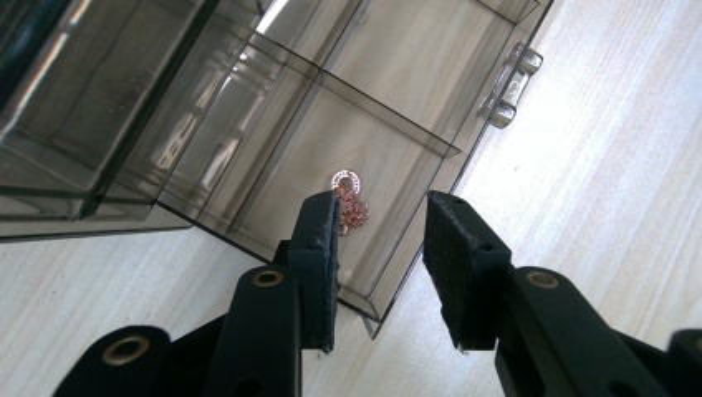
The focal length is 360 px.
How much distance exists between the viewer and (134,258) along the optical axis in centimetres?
15.2

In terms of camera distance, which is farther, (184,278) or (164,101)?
(184,278)

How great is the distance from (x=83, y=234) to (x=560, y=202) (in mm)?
178

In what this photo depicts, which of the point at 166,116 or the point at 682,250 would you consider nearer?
the point at 166,116

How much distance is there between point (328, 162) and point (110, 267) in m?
0.103

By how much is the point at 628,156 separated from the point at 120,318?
0.238m

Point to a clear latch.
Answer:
[514, 78]

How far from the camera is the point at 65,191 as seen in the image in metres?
0.076

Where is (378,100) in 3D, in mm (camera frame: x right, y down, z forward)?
(12, -44, 160)

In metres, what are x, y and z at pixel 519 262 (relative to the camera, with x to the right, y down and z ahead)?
(0.076, 0.029, 0.161)

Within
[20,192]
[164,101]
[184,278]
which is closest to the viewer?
[20,192]

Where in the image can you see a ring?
(350,202)

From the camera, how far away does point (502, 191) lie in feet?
0.533

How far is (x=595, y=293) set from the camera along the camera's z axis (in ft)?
0.535

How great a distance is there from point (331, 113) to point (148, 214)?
8.3cm

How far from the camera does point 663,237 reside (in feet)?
0.544

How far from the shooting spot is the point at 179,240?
0.154 meters

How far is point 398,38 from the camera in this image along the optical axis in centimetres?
16.2

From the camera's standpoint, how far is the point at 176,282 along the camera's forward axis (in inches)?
6.01
